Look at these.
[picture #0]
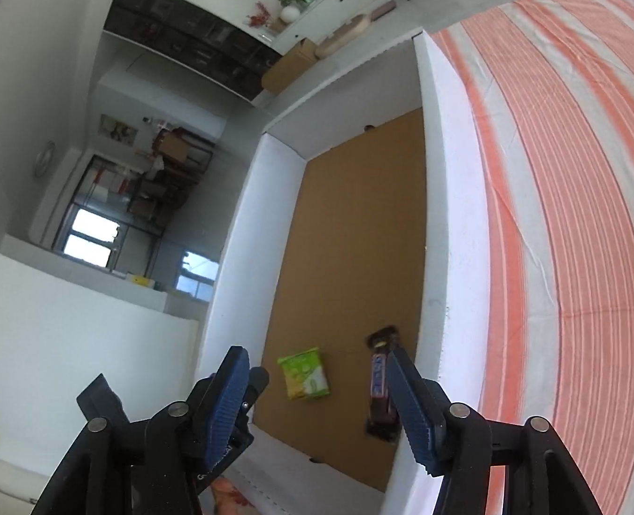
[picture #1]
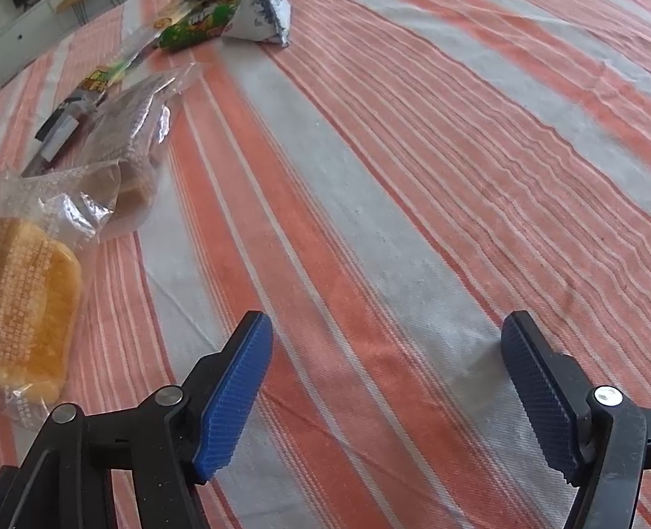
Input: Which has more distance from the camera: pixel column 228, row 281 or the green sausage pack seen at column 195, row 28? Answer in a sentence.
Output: Measured from the camera, the farther of the green sausage pack seen at column 195, row 28 and pixel column 228, row 281 is the green sausage pack seen at column 195, row 28.
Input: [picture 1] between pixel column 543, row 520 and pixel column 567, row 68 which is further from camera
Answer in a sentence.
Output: Between pixel column 543, row 520 and pixel column 567, row 68, the one lying at greater depth is pixel column 567, row 68.
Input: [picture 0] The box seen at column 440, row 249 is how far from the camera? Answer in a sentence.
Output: The box seen at column 440, row 249 is at a depth of 13.2 centimeters.
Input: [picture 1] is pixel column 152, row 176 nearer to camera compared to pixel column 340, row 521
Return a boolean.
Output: false
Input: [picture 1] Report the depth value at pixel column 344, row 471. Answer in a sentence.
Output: The camera is separated from pixel column 344, row 471 by 10.8 centimeters.
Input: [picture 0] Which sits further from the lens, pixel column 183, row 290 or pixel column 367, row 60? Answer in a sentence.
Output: Ranking pixel column 367, row 60 and pixel column 183, row 290 by depth, the farther comes out as pixel column 183, row 290.
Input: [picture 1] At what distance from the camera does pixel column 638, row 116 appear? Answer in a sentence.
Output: The distance between the camera and pixel column 638, row 116 comes out to 14.2 centimeters.
